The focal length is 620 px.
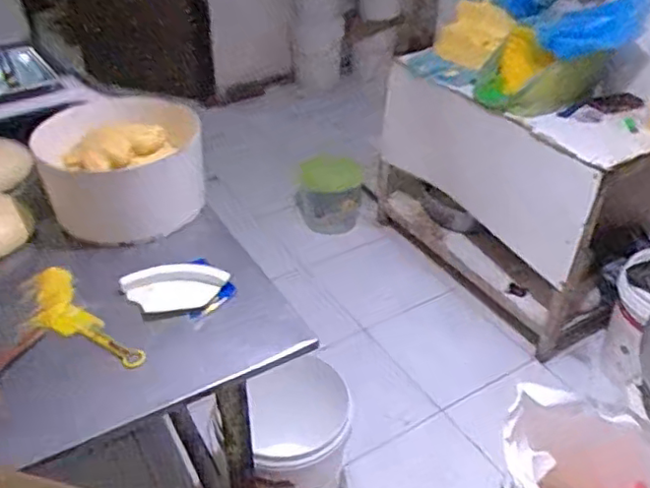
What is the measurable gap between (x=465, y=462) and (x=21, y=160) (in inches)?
57.47

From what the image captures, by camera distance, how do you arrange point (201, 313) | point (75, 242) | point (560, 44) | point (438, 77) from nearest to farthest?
point (201, 313) < point (75, 242) < point (560, 44) < point (438, 77)

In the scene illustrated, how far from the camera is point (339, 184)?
2.961 meters

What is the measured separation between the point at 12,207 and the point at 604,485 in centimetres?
137.8

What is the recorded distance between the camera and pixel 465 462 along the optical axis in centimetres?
184.8

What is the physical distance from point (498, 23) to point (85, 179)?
4.915 ft

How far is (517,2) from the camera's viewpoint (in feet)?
6.689

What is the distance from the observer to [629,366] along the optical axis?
75.36 inches

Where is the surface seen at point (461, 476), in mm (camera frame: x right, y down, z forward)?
(402, 686, 1831)

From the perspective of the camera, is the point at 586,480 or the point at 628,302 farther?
the point at 628,302

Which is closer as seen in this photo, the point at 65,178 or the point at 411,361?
the point at 65,178

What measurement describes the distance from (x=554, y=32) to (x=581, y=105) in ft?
0.758

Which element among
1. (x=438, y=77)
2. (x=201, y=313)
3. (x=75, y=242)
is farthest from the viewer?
(x=438, y=77)

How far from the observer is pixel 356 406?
76.11 inches

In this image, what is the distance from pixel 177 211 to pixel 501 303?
1574 mm

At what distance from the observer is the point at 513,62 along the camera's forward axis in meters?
1.911

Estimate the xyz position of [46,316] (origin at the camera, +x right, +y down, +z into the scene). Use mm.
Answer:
(-457, 119, 1021)

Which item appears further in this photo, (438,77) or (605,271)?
(438,77)

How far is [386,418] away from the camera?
76.07 inches

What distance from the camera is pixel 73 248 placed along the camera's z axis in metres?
1.180

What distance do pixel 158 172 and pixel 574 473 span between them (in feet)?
3.696

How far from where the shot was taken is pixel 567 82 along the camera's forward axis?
1850 mm

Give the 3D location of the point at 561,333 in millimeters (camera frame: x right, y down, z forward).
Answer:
(781, 294, 2050)
